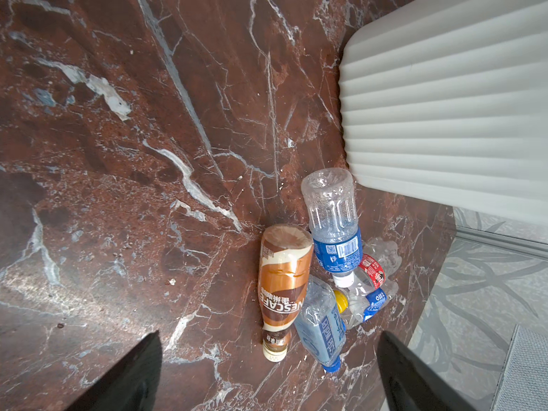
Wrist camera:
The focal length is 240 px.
Quick question: up or down in the image to get the gripper away from the blue cap at 334,367? Answer: up
In camera-relative terms, what left/right, up/down and forward/back movement carries the yellow cap at 341,300 to the position of the blue cap at 334,367? No need to be exact. Answer: 0 centimetres to the left, 11 centimetres down, 2 centimetres forward
Which horizontal direction, as seen in the wrist camera image, should the brown bottle be moved so it's aligned with the gripper? Answer: left
Does the blue cap at 334,367 have to move farther from or closer to the camera to get to the brown bottle? Answer: closer
Vertically in the frame, which direction is the brown bottle from the blue cap at 334,367: down or up? Answer: up
